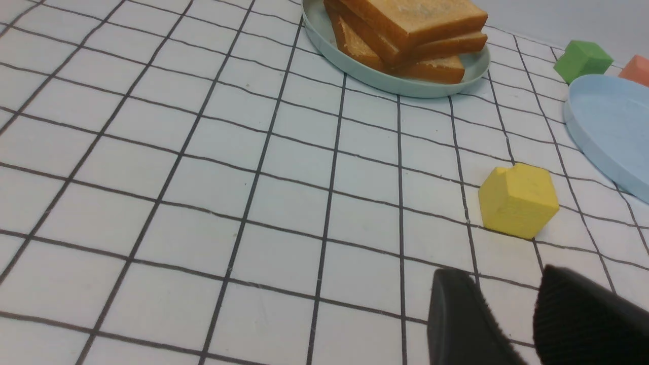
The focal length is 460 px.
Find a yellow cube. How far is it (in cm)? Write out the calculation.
Pixel: (516, 200)
Opposite edges: (479, 189), (558, 210)
Size in the image = √((558 - 479)² + (210 - 189)²) = 82 px
Physical size ≈ 5.2 cm
Depth = focal length · physical size / size in the image = 460 · 5.2 / 82 = 29.2 cm
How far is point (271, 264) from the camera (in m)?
0.242
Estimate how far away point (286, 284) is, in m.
0.236
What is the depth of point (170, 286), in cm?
21.9
